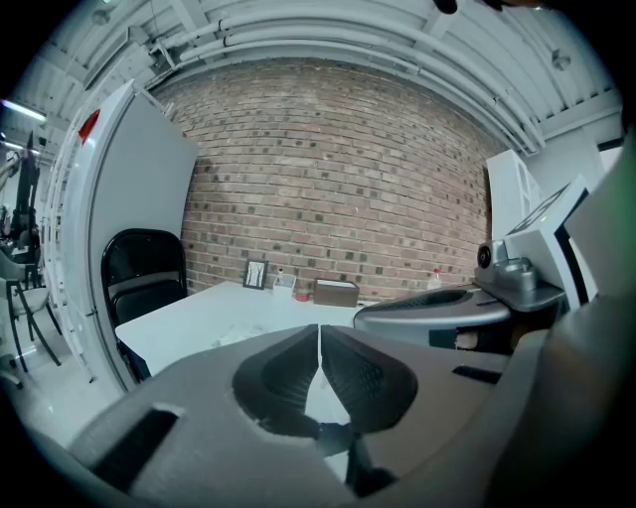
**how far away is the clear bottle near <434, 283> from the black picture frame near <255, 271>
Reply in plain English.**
The direct distance between the black picture frame near <255, 271> and the clear bottle near <434, 283> works out to 0.917 m.

